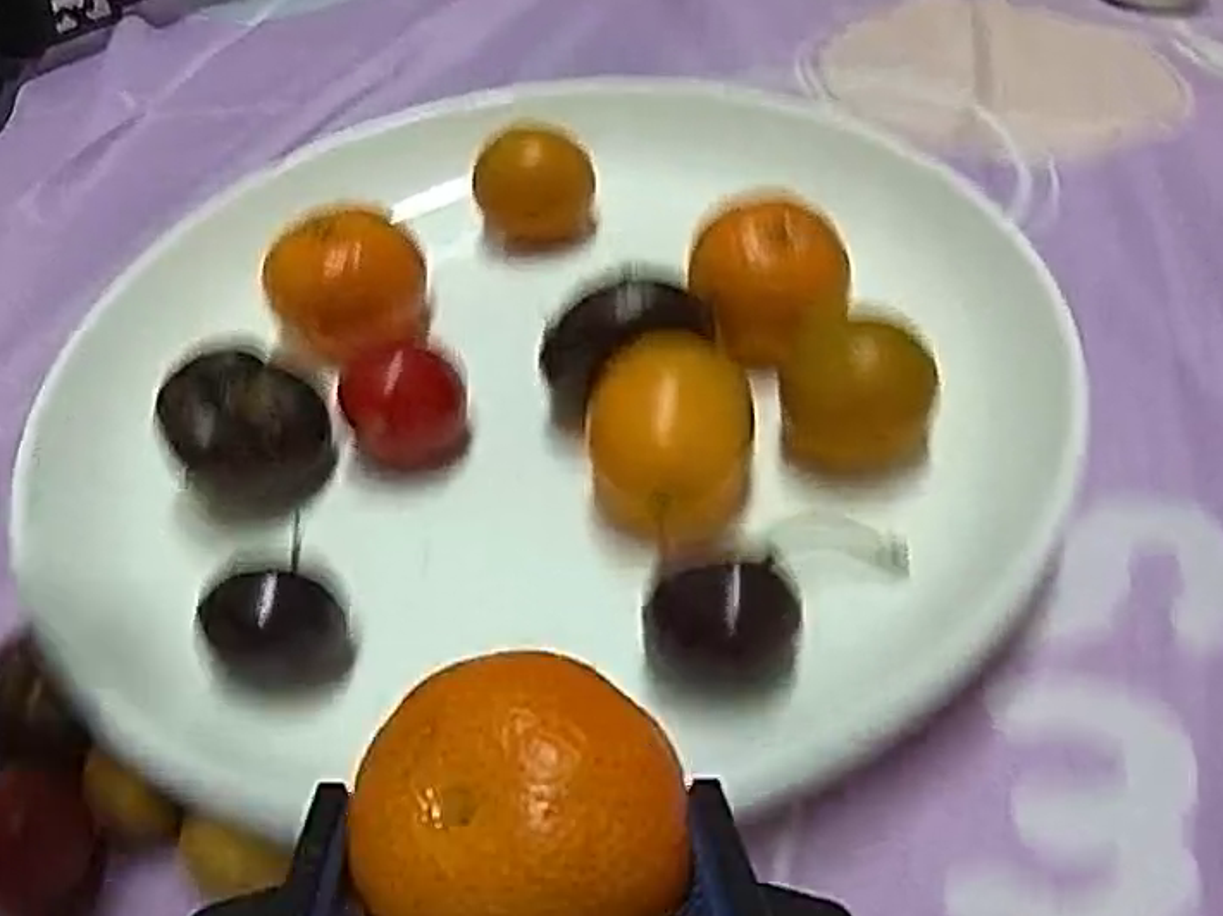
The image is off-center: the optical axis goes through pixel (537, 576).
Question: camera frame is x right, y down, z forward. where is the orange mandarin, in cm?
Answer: [-0.1, 2.7, 10.0]

